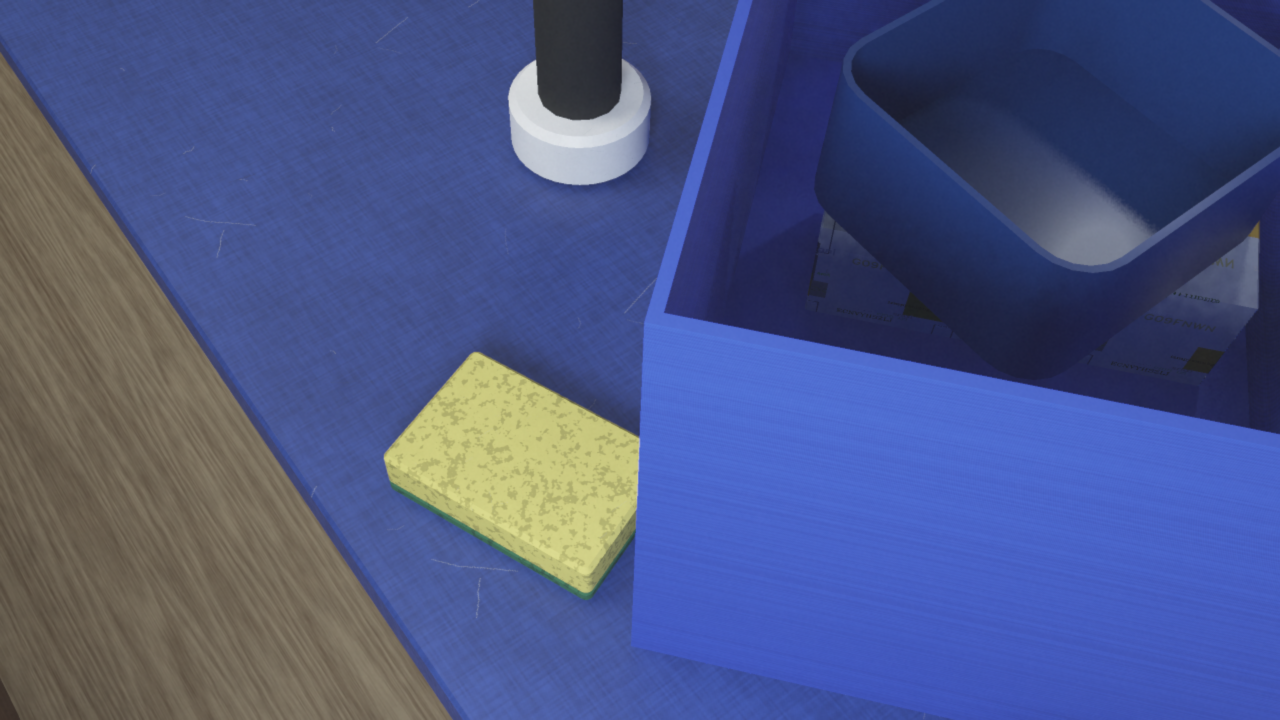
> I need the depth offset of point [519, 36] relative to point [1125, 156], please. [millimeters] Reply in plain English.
169 millimetres behind.
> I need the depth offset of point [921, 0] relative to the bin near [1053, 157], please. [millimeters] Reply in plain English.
115 millimetres behind.
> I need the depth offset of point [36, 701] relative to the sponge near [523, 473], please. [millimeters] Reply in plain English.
929 millimetres behind.
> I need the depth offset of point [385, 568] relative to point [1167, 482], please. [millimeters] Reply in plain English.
193 millimetres behind.
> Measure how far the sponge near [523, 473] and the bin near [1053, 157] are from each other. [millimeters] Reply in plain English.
Around 278 millimetres.
